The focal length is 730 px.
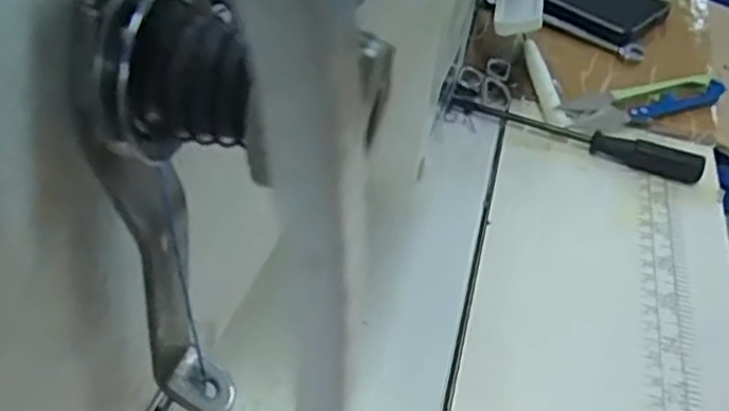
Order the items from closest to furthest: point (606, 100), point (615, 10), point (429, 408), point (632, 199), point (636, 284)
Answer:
1. point (429, 408)
2. point (636, 284)
3. point (632, 199)
4. point (606, 100)
5. point (615, 10)

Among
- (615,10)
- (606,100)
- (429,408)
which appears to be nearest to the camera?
(429,408)

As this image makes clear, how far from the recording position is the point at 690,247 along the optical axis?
1.207 feet

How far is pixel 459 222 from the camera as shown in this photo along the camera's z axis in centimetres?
36.5

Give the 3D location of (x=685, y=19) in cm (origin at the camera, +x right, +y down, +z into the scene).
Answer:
(23.8, -13.8, 54.2)

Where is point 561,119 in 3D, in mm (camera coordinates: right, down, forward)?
(113, -50, 421)

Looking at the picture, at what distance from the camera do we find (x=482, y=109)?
43.0 cm

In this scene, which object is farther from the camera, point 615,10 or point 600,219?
point 615,10

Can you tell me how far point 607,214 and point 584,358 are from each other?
9.7cm

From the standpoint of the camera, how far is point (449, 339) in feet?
1.034

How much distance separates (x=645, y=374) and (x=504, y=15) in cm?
18.9

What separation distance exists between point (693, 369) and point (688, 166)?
136mm

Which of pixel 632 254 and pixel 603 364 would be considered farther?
pixel 632 254

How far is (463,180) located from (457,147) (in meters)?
0.027

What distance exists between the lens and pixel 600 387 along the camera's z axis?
299mm

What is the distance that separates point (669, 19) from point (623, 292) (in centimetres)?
28.0

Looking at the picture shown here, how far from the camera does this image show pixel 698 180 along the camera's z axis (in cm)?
40.0

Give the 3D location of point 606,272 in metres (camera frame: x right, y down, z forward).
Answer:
(0.115, 0.032, 0.346)

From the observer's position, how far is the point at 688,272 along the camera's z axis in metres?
0.354

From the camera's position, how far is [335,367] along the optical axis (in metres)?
0.293

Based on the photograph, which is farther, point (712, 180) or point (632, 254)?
point (712, 180)

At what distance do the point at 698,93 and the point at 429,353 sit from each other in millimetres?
272

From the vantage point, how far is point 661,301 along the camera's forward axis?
335 mm
